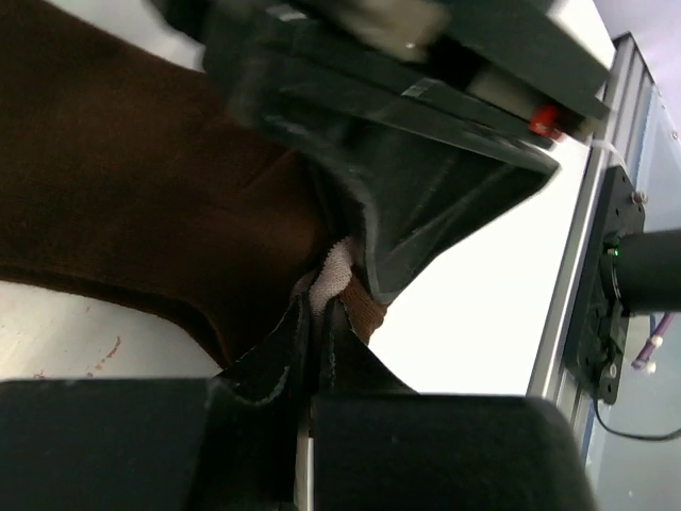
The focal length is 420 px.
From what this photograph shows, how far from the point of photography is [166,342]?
0.445 feet

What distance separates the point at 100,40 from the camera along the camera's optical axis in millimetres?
130

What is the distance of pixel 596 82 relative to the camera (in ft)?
0.306

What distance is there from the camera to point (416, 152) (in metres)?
0.103

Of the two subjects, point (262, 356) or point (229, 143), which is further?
point (229, 143)

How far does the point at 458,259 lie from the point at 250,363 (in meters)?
0.169

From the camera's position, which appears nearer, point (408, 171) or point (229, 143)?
point (408, 171)

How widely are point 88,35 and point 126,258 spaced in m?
0.071

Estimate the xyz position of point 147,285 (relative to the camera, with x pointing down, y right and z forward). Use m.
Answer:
(0.008, -0.058, 0.126)

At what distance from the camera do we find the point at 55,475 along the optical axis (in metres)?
0.030

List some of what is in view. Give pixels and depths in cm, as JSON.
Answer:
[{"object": "dark brown sock", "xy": [129, 181], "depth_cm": 12.8}]

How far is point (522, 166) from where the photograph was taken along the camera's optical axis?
107mm

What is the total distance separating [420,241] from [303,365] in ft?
0.212

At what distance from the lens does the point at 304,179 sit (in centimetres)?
16.0

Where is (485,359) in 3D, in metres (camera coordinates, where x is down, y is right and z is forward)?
(0.058, 0.084, 0.237)

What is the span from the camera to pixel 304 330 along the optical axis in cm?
10.9

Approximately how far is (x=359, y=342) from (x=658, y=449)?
41.7 centimetres

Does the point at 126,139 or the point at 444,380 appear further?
the point at 444,380
